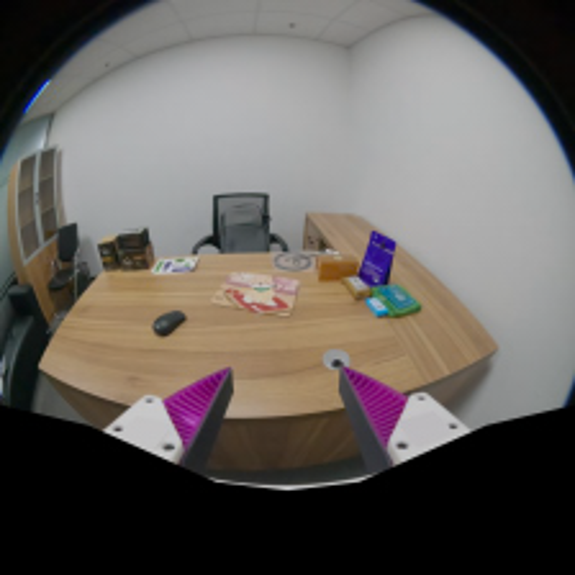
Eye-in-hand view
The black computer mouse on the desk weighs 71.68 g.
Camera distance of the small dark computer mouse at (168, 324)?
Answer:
Depth: 53.8cm.
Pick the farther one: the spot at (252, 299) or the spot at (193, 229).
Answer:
That would be the spot at (193, 229).
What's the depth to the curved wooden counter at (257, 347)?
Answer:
Around 54.2cm.
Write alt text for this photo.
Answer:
A robot gripper faces a curved desk with a mouse, papers and colorful packages in a white-walled office.
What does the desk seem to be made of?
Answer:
Wood or wood-look laminate
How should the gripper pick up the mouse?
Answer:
Gently, by its sides
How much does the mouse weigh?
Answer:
The mouse weighs 71.68 g.
